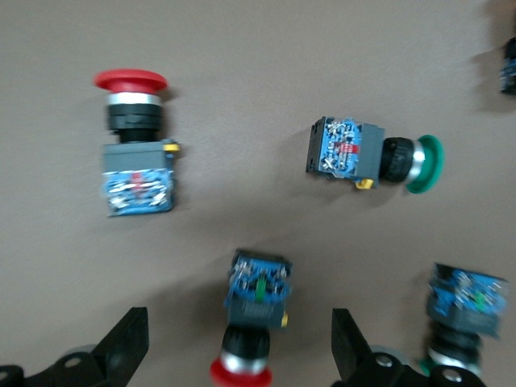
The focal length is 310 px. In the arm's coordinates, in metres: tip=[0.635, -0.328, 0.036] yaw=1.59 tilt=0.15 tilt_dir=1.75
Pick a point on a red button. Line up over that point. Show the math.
Red button: at (254, 318)
Spot straight below the gripper: (237, 297)
Error right in the image ≈ 0.010 m
Error up in the image ≈ -0.013 m
Image right, in the arm's axes = (cos(yaw), sin(yaw)) = (cos(1.59), sin(1.59)) = (-0.019, 1.000)
Image up, in the arm's axes = (-sin(yaw), cos(yaw)) = (-1.000, -0.019)
Move = error right · image right + error up · image up = 0.010 · (-0.019, 1.000) + (-0.013) · (-1.000, -0.019) = (0.013, 0.010) m
New position = tip + move = (0.635, -0.328) + (0.013, 0.010) = (0.648, -0.318) m
Length of the move = √(0.013² + 0.010²) = 0.016 m
Already lined up (within 0.02 m)? 0.016 < 0.02, so yes
